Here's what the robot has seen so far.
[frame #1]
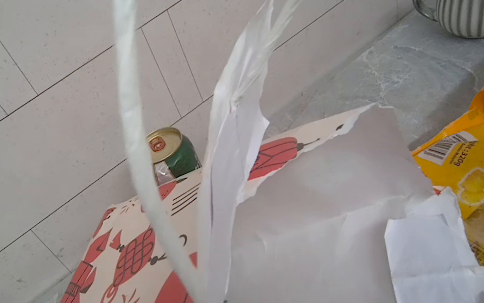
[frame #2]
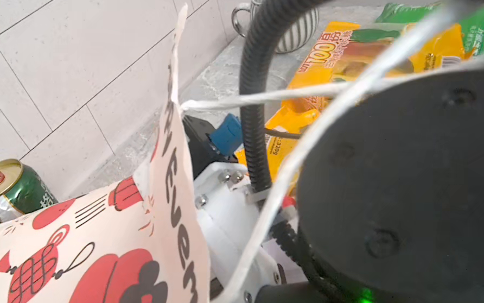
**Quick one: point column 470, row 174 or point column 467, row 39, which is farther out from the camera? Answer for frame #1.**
Point column 467, row 39

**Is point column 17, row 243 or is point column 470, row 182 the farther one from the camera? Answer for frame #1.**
Point column 17, row 243

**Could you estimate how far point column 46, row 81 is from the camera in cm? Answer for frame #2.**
Approximately 44.4 centimeters

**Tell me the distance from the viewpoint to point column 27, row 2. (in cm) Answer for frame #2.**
Approximately 41.0 centimeters

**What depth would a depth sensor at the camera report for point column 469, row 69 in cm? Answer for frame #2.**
Approximately 9.6 centimeters

